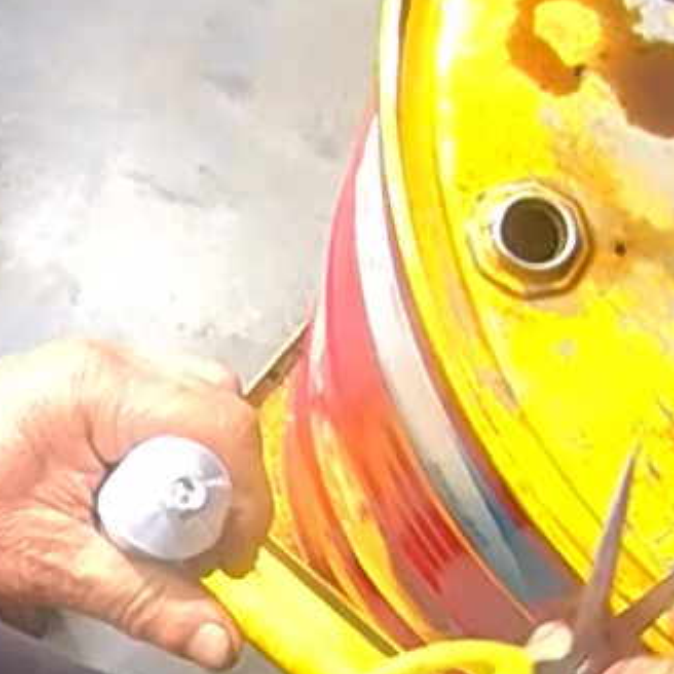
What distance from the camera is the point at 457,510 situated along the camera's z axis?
1.741 feet

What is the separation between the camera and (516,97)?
0.49 metres

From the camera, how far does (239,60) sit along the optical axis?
4.946ft

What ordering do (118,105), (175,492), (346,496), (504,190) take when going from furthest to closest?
(118,105)
(346,496)
(504,190)
(175,492)

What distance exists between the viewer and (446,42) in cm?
48.6

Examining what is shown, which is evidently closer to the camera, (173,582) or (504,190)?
(173,582)

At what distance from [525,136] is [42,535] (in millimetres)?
278

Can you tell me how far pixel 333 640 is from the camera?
550 mm

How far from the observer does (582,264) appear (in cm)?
46.6

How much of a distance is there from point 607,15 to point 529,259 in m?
0.12

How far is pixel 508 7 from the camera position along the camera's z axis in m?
0.49

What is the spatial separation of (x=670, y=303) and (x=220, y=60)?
1.13m

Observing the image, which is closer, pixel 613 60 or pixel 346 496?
pixel 613 60

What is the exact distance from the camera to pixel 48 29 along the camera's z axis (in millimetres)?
1480

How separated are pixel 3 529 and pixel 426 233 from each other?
0.752ft

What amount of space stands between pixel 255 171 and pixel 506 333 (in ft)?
3.35

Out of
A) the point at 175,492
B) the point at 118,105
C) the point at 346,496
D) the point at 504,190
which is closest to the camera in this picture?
the point at 175,492

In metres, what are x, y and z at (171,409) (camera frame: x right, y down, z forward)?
(-0.045, 0.020, 0.304)

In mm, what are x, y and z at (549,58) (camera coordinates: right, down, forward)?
(87, -115, 492)

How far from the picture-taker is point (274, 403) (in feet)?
4.21

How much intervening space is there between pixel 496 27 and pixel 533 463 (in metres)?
0.18

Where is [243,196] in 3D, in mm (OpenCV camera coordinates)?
(-117, -174, 1421)
